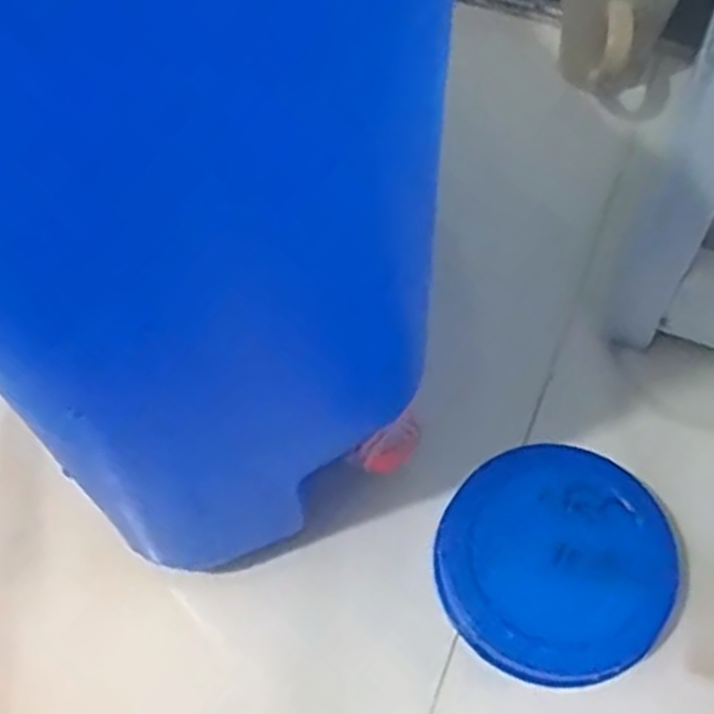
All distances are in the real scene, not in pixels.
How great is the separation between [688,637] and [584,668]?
0.214ft

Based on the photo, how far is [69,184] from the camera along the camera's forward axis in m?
0.247

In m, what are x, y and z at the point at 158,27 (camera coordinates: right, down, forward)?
(-0.045, -0.074, 0.202)

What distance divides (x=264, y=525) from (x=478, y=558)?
111mm

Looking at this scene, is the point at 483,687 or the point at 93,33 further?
the point at 483,687

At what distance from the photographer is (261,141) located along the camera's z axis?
257 mm

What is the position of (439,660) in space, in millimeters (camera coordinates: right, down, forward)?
(42, 155, 467)

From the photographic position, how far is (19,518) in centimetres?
51.6

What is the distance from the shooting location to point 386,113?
267 mm

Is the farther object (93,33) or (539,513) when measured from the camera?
(539,513)

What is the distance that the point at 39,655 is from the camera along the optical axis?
482mm

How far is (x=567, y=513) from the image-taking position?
48.0cm

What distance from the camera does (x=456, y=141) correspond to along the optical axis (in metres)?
0.669

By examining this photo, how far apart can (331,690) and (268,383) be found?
19.9cm

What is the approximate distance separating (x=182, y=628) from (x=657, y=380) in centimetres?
30.3

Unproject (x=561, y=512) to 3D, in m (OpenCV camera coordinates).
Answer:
(0.108, 0.082, 0.480)

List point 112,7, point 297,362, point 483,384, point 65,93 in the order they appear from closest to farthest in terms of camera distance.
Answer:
point 112,7
point 65,93
point 297,362
point 483,384

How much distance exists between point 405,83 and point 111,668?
0.361 meters

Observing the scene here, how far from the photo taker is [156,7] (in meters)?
0.195

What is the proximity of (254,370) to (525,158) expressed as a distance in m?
0.367

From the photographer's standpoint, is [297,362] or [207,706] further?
[207,706]

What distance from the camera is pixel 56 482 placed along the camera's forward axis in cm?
52.0

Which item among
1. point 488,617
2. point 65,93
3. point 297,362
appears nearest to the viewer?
point 65,93
